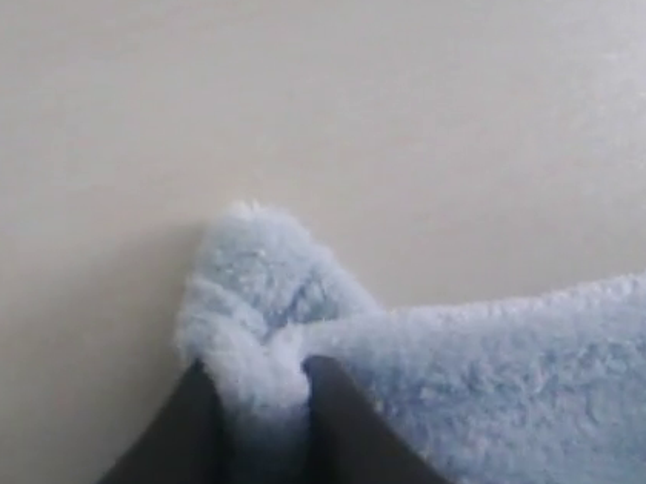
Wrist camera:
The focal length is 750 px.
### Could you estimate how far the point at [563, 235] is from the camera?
Approximately 6.6 inches

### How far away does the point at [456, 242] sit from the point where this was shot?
Approximately 6.2 inches

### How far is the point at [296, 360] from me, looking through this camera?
Approximately 4.9 inches

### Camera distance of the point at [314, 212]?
Approximately 5.8 inches

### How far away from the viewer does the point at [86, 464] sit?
Approximately 5.0 inches

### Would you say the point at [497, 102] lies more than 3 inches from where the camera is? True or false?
True

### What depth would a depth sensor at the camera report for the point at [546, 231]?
Approximately 6.5 inches

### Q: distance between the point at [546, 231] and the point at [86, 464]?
Approximately 4.1 inches

